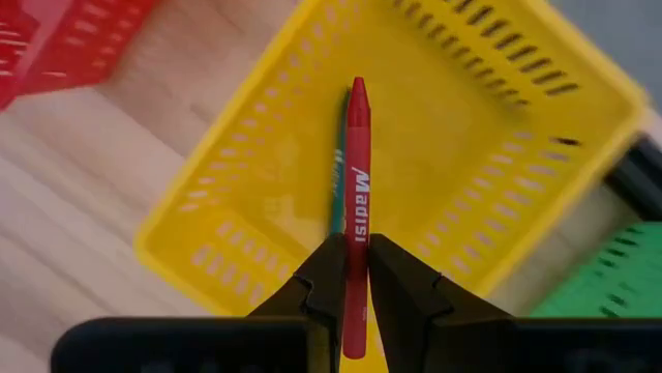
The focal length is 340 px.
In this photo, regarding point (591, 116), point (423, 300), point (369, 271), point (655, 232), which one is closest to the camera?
point (423, 300)

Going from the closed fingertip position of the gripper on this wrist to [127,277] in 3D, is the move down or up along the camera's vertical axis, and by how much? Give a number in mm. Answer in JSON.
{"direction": "down", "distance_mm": 30}

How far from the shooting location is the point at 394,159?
0.560 ft

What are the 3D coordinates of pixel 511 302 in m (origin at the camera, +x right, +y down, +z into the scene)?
(0.102, 0.063, 0.186)

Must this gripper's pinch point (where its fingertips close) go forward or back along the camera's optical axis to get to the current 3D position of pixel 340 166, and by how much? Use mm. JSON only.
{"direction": "forward", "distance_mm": 61}

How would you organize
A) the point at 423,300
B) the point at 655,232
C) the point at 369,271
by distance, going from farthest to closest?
the point at 655,232, the point at 369,271, the point at 423,300

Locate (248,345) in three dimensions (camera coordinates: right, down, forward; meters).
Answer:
(-0.008, 0.016, 0.035)

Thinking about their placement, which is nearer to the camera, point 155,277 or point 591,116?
point 591,116

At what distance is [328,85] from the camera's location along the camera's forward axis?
0.163 m

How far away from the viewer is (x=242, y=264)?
149mm

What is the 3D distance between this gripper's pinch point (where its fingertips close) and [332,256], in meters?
0.025

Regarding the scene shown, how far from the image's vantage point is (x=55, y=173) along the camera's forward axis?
17.5cm

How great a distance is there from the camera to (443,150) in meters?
0.170

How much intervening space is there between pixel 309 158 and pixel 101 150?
0.109m

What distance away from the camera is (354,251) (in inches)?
4.02

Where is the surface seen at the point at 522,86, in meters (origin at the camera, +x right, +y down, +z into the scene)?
(0.083, -0.044, 0.143)

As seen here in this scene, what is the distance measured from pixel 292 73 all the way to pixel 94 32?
0.082 m

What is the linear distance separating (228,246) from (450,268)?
98 millimetres

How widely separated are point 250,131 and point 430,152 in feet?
0.295

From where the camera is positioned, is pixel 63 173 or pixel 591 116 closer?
pixel 591 116

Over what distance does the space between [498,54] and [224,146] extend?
11.5cm

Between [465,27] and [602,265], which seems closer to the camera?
[465,27]

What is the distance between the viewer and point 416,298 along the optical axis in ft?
0.218

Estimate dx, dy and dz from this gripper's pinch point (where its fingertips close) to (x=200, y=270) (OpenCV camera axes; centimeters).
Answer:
(-6.1, 1.4, 2.2)

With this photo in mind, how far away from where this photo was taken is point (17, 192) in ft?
0.577

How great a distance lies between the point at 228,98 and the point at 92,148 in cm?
7.6

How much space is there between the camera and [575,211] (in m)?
0.178
